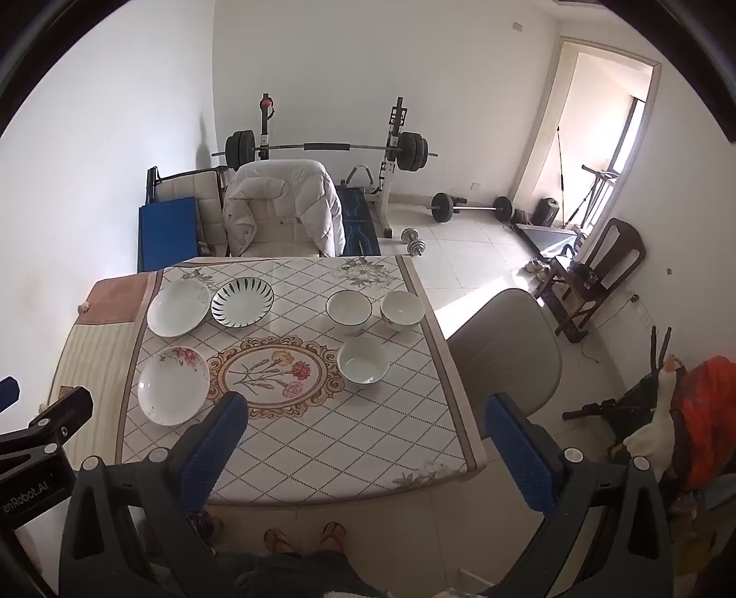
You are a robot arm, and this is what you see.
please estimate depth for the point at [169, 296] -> 2.3ft
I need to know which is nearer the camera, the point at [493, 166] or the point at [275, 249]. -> The point at [275, 249]
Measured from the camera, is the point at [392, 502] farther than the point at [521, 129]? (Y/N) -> N
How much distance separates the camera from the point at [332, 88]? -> 5.6ft
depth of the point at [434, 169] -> 8.0ft
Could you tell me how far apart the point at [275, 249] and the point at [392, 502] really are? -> 4.3ft
